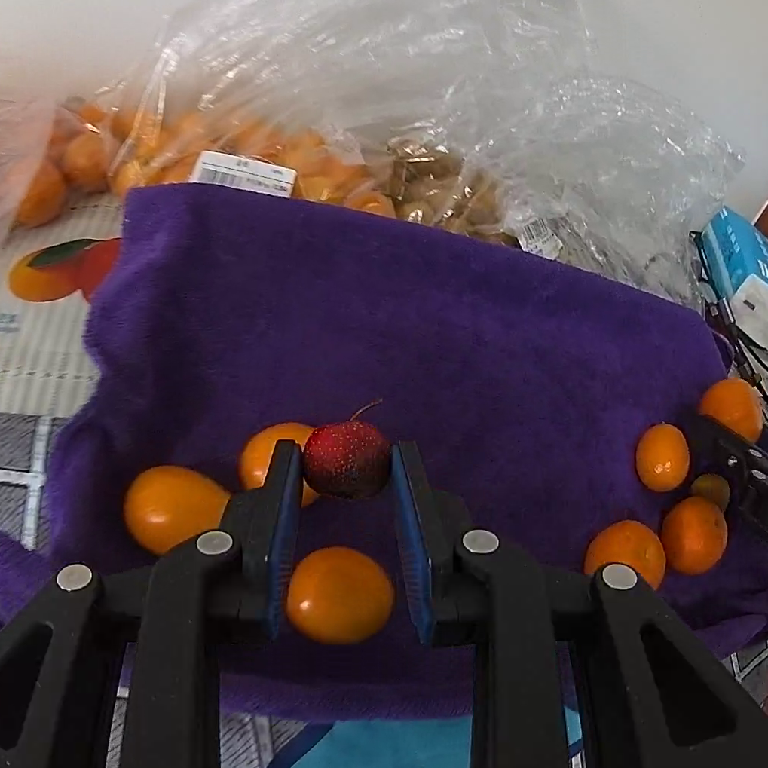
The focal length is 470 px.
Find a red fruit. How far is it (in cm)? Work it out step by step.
Location: (345, 457)
Opposite edges: (346, 421), (346, 497)
Span in the image = 497 - 421 = 76 px
True span ≈ 1.9 cm
Depth = focal length · true span / span in the image = 470 · 1.9 / 76 = 11.8 cm
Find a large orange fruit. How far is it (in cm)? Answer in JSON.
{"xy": [341, 597], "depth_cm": 12.6}
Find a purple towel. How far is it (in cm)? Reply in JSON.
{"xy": [240, 314], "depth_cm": 20.5}
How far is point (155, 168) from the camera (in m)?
0.228
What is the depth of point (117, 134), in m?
0.232
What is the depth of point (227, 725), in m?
0.114
